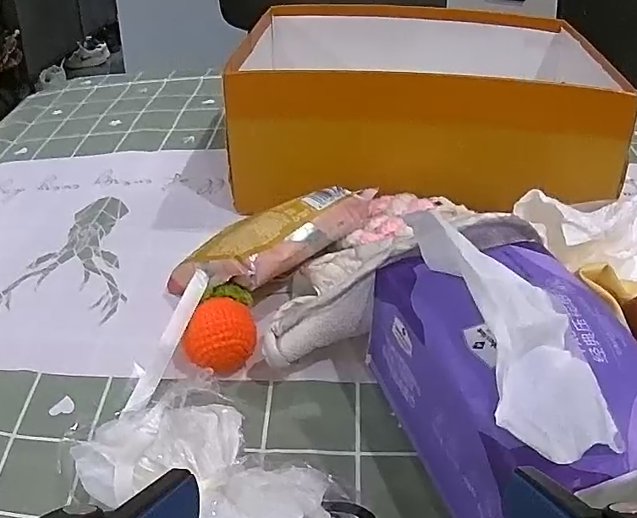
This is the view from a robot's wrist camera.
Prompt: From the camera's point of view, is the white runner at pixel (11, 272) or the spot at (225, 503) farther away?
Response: the white runner at pixel (11, 272)

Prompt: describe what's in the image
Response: A cluttered tabletop with a green checked covering holds a purple tissue pack, an orange crocheted ball with a green top, a gray cloth, crumpled clear plastic and an open orange box.

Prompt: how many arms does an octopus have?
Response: An octopus has eight arms.

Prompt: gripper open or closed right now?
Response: The gripper is open, with its two jaws apart.

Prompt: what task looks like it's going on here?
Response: Probably tidying items into a box

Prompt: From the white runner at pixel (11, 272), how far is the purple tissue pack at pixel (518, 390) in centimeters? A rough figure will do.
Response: 42 centimetres

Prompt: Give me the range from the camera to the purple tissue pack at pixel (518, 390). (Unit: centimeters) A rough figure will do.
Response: 22 centimetres

